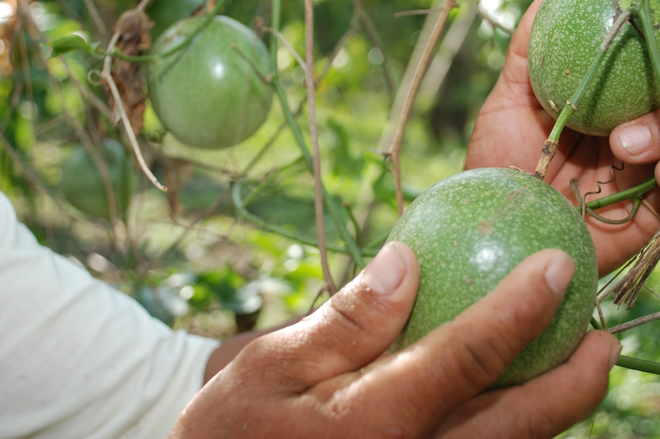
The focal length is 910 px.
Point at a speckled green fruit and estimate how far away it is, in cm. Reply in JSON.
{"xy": [489, 249], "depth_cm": 32.5}
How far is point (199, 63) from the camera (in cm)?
49.9
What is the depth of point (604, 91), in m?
0.380
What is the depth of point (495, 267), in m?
0.323
